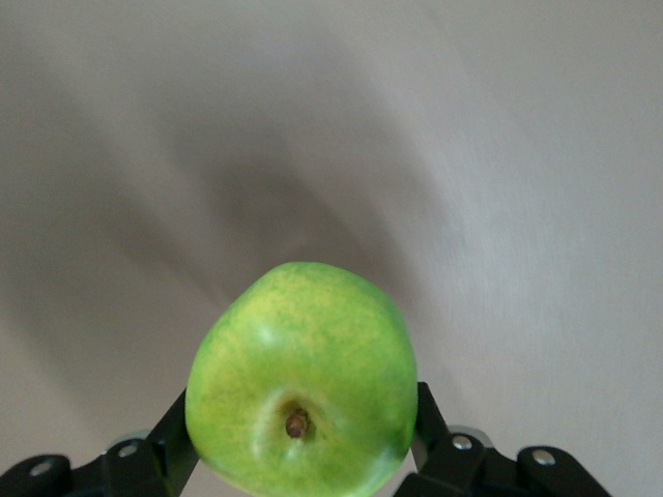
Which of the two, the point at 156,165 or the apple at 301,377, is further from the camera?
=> the point at 156,165
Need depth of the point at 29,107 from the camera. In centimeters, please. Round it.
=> 23cm
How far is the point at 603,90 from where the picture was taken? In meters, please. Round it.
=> 0.19m
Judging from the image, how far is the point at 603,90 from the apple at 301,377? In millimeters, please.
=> 196mm
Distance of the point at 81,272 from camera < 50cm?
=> yes
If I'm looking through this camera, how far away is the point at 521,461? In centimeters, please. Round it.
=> 10cm
